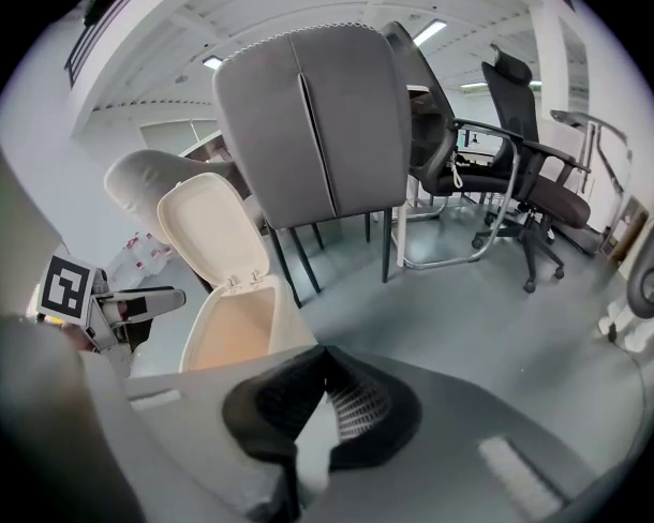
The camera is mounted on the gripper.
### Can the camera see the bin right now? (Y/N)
Y

